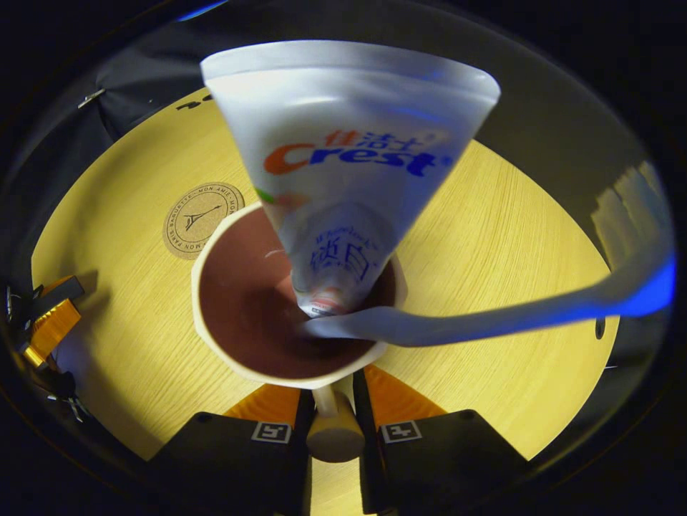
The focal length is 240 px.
range offset point 230,203 behind point 226,246: 0.106 m.
point 398,396 / point 230,203 distance: 0.220 m.
viewer distance to point 182,214: 0.194 m.
point 437,253 depth (from camera): 0.185 m.
point 306,411 z-depth: 0.082 m.
point 230,209-point 398,396 closer to camera: Point 398,396.
